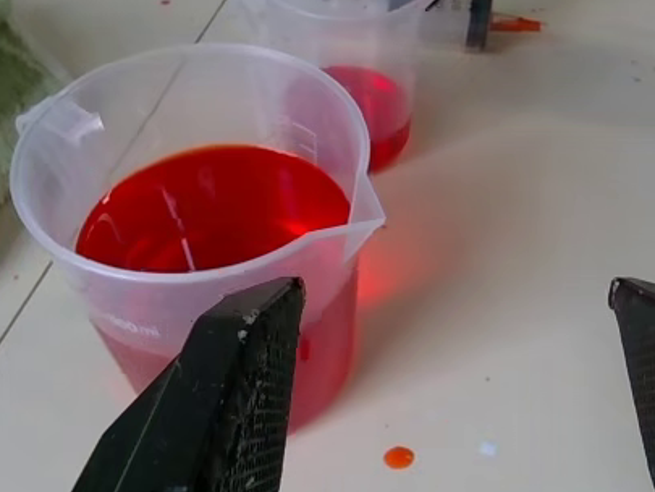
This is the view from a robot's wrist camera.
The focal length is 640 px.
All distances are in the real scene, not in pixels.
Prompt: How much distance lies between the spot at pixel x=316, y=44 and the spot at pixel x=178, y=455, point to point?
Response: 0.243 metres.

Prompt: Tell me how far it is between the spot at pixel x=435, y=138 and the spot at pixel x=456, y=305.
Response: 0.106 metres.

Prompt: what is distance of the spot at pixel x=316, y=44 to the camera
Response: 0.281 metres.

